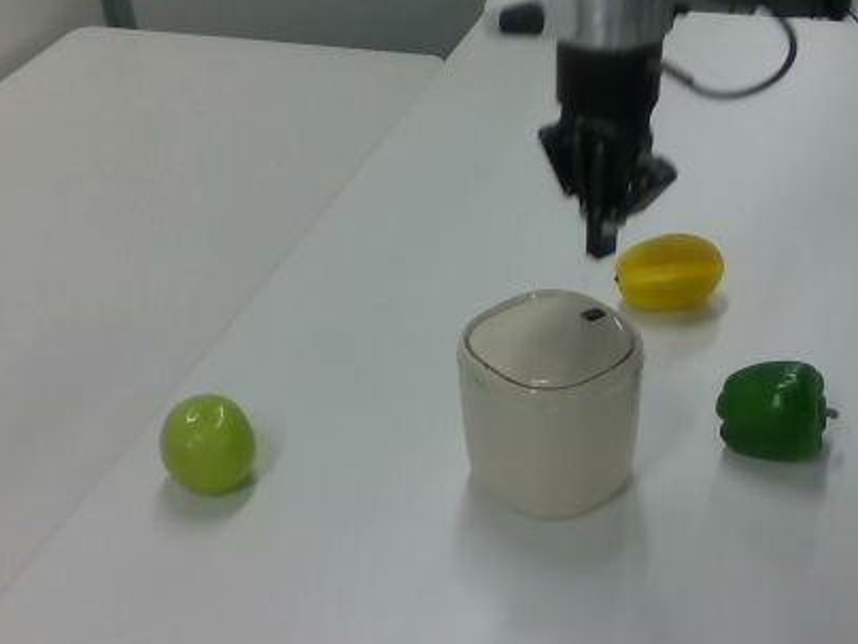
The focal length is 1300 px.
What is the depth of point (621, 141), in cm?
92.1
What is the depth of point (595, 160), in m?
0.943
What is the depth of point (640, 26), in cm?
86.1
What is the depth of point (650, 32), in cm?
86.7
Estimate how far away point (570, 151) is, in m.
0.989
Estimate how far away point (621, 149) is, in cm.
92.4
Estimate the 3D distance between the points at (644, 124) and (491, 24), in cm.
12.9
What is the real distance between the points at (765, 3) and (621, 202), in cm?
21.0
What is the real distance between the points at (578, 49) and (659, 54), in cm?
5.5
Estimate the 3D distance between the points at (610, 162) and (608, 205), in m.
0.037
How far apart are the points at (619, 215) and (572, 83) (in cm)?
10.7
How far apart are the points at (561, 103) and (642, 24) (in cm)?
8.7
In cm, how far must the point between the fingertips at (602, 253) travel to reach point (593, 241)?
1.8
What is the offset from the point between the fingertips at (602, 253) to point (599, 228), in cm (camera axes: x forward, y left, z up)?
-2.5, 0.5, 1.7
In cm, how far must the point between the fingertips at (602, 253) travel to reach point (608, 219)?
4.0
